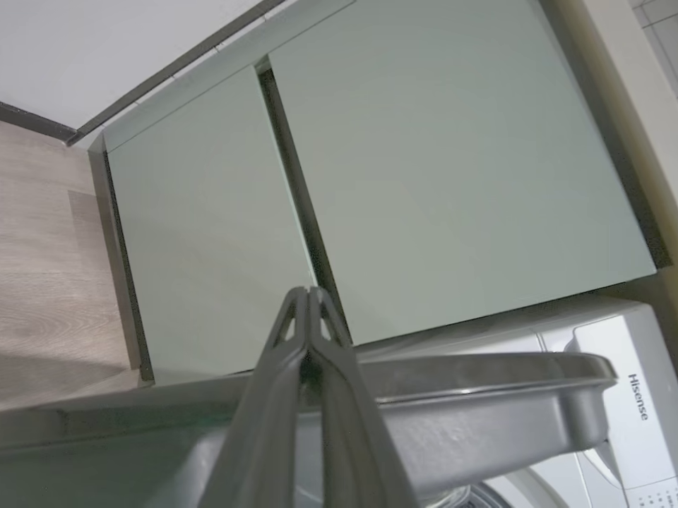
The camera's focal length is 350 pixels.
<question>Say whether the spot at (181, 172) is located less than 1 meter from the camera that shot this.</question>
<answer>Yes.</answer>
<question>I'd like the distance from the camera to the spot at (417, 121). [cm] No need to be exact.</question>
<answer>46 centimeters.</answer>
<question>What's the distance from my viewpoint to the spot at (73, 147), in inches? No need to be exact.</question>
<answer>28 inches.</answer>
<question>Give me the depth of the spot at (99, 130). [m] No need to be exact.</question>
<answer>0.67 meters.</answer>
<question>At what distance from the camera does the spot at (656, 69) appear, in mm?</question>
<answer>377 millimeters.</answer>
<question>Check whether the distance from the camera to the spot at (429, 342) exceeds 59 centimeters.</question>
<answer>No.</answer>
